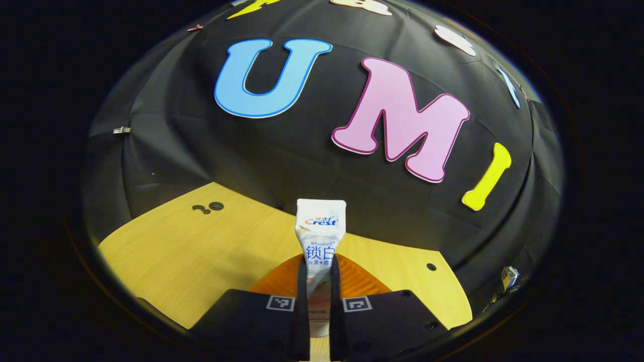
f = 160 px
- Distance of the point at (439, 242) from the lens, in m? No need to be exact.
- 0.49m
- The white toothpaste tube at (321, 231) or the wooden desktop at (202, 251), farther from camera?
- the wooden desktop
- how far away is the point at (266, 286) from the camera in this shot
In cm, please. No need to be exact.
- 8cm
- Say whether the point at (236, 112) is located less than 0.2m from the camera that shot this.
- no
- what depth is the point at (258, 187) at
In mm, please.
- 509mm
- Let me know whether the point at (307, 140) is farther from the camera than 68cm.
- no
